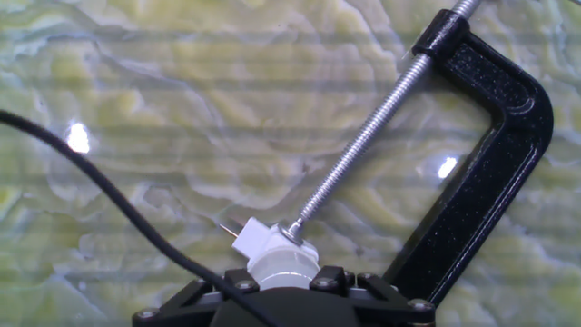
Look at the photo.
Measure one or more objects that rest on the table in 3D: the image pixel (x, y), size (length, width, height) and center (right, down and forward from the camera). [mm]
- black metal C-clamp: [481, 191]; [221, 115, 28]; [145, 1, 325] mm

